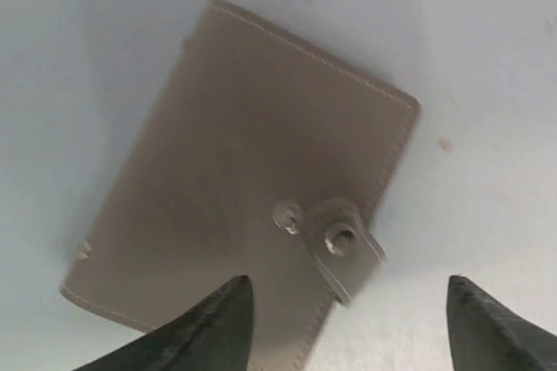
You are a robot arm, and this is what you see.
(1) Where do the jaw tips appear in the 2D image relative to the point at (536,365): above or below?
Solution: above
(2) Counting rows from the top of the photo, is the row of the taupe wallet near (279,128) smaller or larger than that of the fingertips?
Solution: smaller
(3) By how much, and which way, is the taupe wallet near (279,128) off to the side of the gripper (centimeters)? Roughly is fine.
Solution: left by 2 cm
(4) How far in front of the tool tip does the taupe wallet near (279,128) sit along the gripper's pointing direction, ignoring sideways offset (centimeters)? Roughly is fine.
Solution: approx. 4 cm
